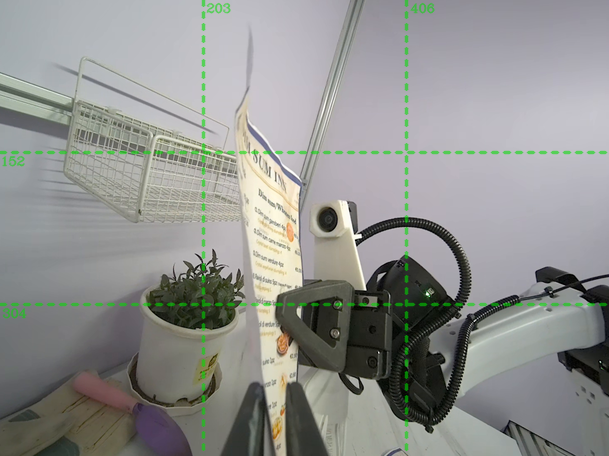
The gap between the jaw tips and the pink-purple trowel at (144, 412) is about 40.0 centimeters.
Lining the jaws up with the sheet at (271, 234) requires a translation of 0.5 centimeters left and 0.8 centimeters up.
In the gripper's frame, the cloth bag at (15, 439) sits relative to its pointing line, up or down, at 26.1 centimeters down.
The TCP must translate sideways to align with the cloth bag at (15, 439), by 31.2 centimeters left.
